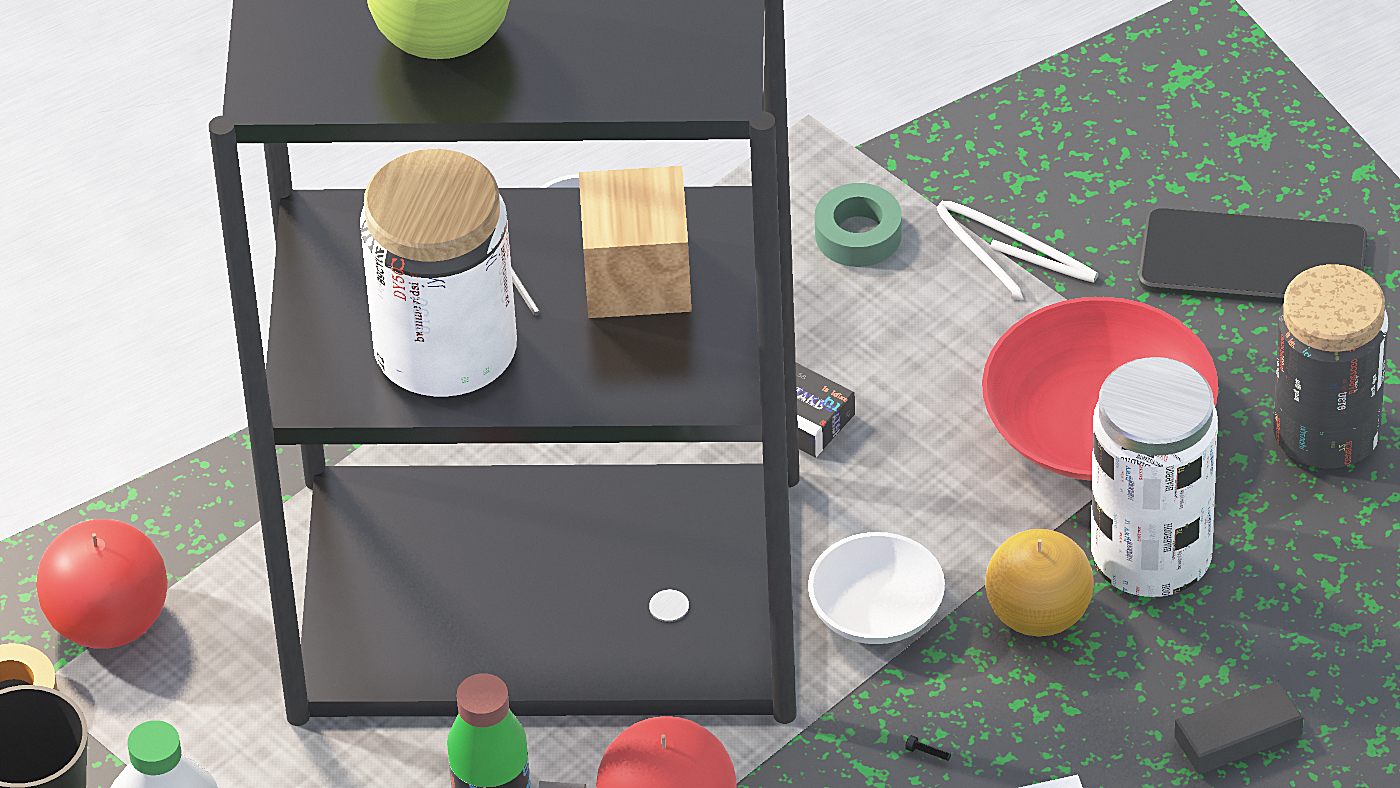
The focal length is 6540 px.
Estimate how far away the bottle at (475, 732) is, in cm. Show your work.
Actual size ≈ 4.4 cm
Opposite edges: (448, 735), (523, 728)
Size in the image = √((523 - 448)² + (735 - 728)²) = 75 px
Distance from the camera = focal length × actual size / size in the image = 6540 × 4.4 / 75 = 383.7 cm
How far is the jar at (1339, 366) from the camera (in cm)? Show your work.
Actual size ≈ 6.7 cm
Opposite edges: (1276, 363), (1384, 369)
Size in the image = √((1384 - 1276)² + (369 - 363)²) = 108 px
Distance from the camera = focal length × actual size / size in the image = 6540 × 6.7 / 108 = 405.7 cm
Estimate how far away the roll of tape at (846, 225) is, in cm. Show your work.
Actual size ≈ 5.6 cm
Opposite edges: (815, 225), (901, 225)
Size in the image = 901 - 815 = 86 px
Distance from the camera = focal length × actual size / size in the image = 6540 × 5.6 / 86 = 425.9 cm
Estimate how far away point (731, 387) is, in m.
3.805
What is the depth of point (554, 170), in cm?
543.2
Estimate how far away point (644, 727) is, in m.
3.897
